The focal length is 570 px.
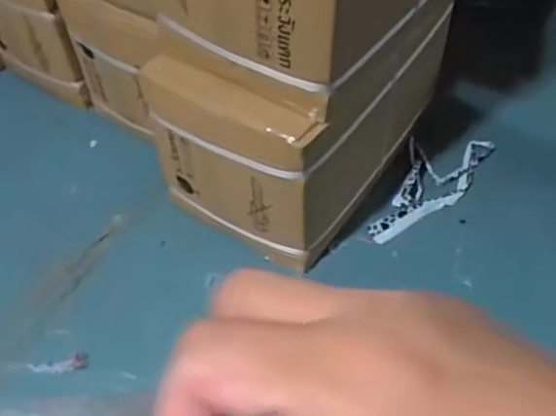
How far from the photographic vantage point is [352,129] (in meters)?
0.787

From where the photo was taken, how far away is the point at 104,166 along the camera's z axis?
5.231ft

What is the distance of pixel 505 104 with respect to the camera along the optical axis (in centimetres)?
106.2

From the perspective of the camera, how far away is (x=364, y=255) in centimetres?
90.7

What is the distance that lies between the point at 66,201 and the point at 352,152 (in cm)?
101.3

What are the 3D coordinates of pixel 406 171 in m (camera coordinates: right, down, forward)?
(0.233, -0.066, 1.037)

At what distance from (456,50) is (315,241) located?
1.591ft

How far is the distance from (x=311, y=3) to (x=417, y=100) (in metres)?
0.482

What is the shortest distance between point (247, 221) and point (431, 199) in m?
0.333

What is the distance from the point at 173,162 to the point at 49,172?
792mm

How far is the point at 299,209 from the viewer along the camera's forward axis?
78.4 cm

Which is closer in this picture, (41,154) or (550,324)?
(550,324)

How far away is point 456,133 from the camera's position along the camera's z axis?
1.066 metres

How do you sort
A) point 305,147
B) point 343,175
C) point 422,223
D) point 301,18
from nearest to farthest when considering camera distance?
point 301,18, point 305,147, point 343,175, point 422,223

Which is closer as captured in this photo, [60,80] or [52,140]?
[60,80]

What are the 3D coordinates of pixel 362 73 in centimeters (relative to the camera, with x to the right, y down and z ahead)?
(10.9, -17.4, 74.2)

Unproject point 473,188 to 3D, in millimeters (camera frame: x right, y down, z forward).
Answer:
(340, -35, 992)

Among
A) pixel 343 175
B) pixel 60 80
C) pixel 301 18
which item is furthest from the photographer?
pixel 60 80

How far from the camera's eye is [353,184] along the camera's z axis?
0.885 m

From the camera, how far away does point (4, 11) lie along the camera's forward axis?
1111mm

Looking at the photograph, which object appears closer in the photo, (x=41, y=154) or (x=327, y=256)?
(x=327, y=256)

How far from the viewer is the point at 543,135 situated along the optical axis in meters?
1.020

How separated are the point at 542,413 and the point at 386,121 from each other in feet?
2.659
